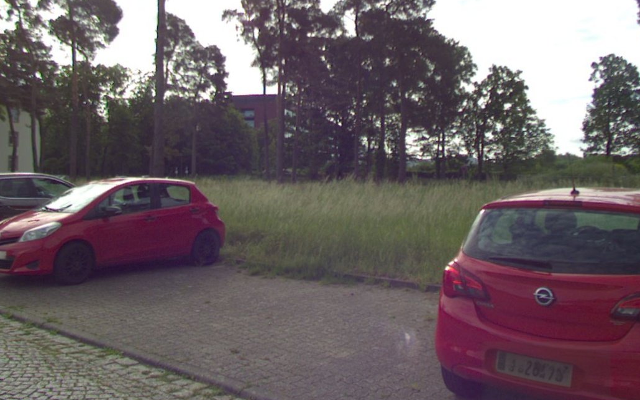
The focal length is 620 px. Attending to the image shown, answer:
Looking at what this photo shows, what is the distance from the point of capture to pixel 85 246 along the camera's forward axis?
9001 mm

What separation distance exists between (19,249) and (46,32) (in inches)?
2675

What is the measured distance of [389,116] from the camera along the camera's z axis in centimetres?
6621

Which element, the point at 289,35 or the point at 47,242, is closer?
the point at 47,242

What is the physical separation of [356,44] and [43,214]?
50.7m

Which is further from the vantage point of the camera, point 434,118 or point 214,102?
point 214,102

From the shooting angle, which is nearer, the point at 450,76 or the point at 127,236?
the point at 127,236

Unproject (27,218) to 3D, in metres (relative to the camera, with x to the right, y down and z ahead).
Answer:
(-4.29, 0.27, 8.86)

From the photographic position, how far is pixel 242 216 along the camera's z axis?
15216 mm

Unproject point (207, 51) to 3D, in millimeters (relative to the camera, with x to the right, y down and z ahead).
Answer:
(-14335, -18284, 76910)

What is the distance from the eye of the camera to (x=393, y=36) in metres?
51.8

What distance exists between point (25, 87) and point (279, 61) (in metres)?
42.8

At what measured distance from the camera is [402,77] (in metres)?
54.5

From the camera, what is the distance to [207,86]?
7589 cm

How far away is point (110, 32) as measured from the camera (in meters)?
48.6

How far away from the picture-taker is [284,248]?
10729 millimetres

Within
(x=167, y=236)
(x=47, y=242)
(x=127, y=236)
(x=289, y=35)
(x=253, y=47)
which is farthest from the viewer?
(x=253, y=47)

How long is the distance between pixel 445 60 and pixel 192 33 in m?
39.4

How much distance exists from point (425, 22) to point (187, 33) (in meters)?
34.4

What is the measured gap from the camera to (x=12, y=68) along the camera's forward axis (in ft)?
242

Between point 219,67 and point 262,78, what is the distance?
13.2 metres

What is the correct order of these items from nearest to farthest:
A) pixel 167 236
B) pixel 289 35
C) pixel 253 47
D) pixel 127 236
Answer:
pixel 127 236
pixel 167 236
pixel 289 35
pixel 253 47

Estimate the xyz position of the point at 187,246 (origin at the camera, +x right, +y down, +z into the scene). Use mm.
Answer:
(-2205, 744, 10244)
